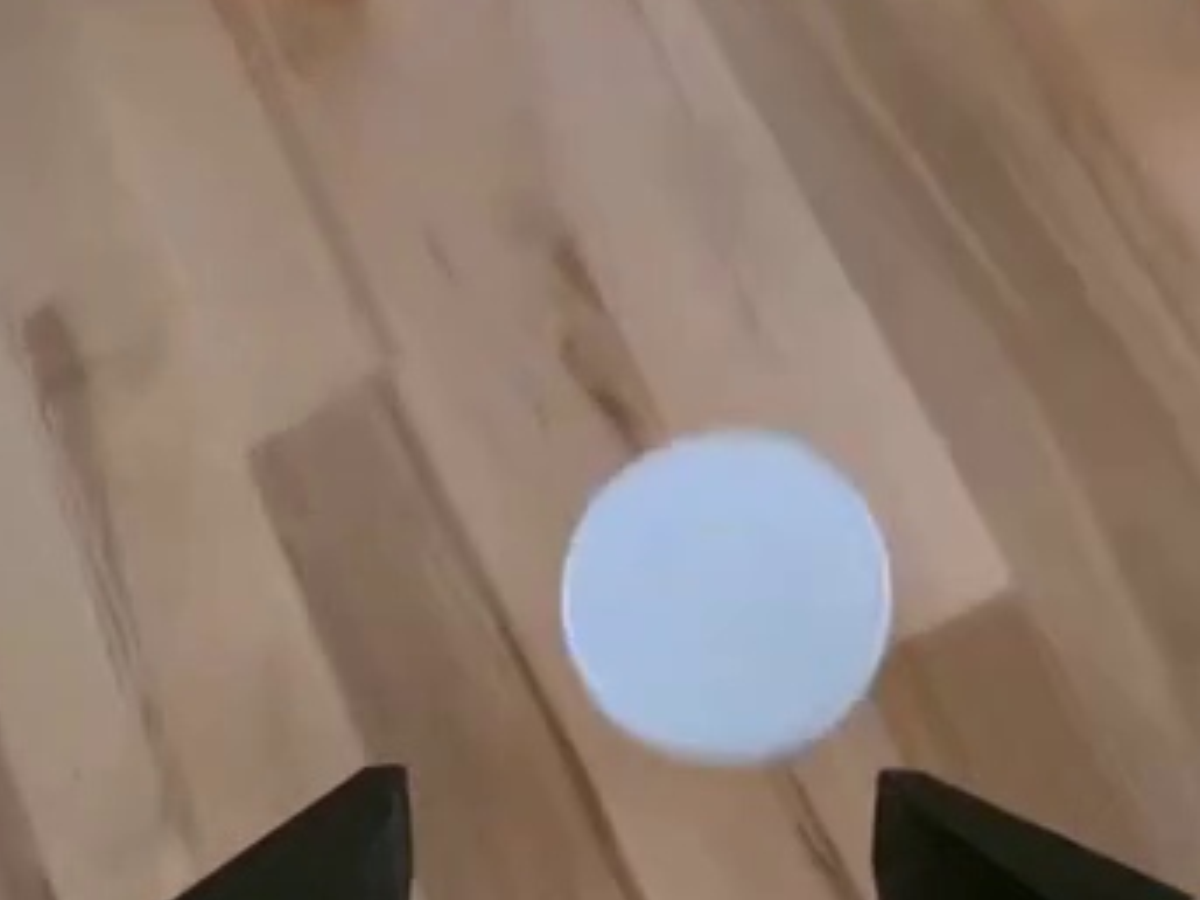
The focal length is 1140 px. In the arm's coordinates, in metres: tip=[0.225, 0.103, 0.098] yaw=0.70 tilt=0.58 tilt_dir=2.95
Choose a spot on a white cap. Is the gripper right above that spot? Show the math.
White cap: pixel (732, 590)
Going straight down, the gripper lands at: (758, 785)
Offset right in the image ≈ -0.003 m
Offset up in the image ≈ 0.026 m
Image right, in the arm's axes = (cos(yaw), sin(yaw)) = (cos(0.70), sin(0.70)) = (0.765, 0.644)
Image up, in the arm's axes = (-sin(yaw), cos(yaw)) = (-0.644, 0.765)
Move = offset right * image right + offset up * image up = -0.003 * (0.765, 0.644) + 0.026 * (-0.644, 0.765) = (-0.019, 0.018) m
Target = tip + move = (0.225, 0.103) + (-0.019, 0.018) = (0.206, 0.121) m
Length of the move = sqrt((-0.019)^2 + 0.018^2) = 0.026 m
Lined up (within 0.02 m)? 0.026 >= 0.02, so no
